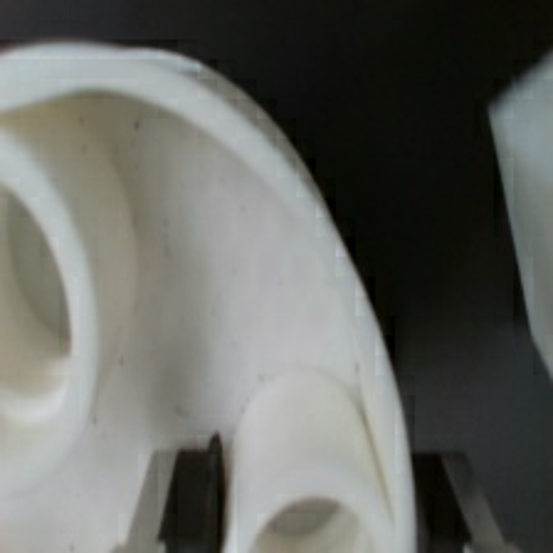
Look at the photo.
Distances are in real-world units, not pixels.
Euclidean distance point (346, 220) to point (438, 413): 3.8 cm
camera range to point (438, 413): 10.0 cm
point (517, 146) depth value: 8.9 cm
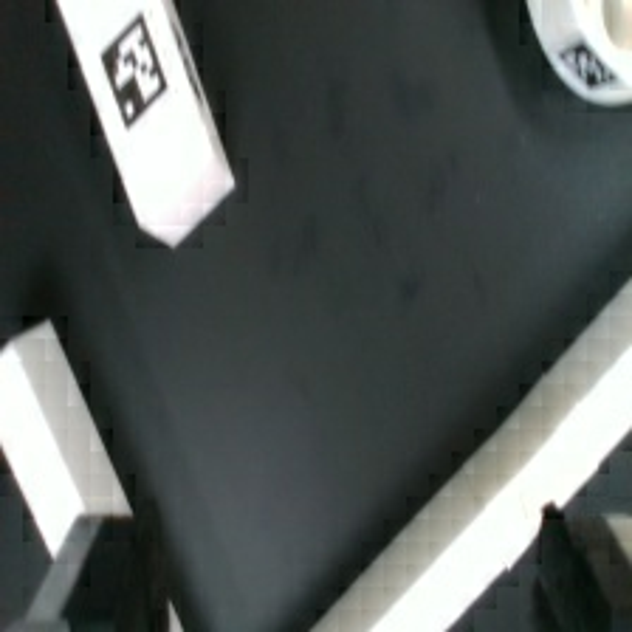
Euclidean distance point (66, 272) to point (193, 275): 6.1 cm
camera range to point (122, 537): 7.6 cm
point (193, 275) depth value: 22.2 cm
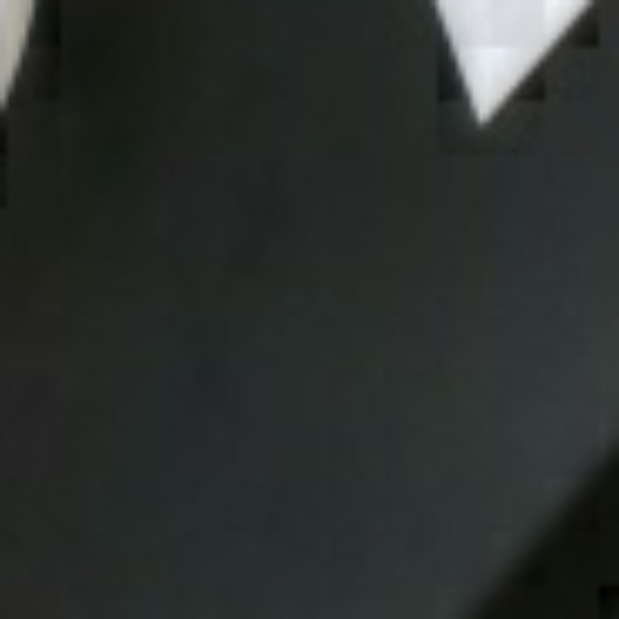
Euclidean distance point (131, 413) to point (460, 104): 6.9 cm
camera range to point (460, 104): 19.3 cm
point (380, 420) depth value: 20.3 cm
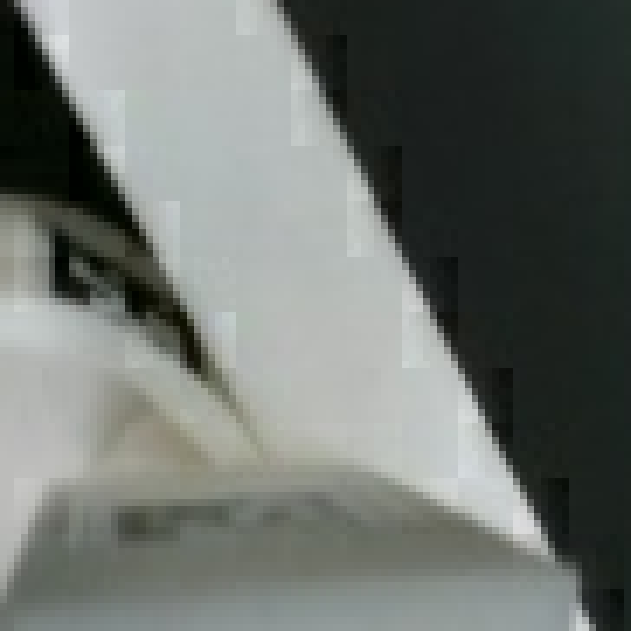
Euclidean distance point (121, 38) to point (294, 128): 2.0 cm
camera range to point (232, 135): 12.4 cm
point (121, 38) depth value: 12.0 cm
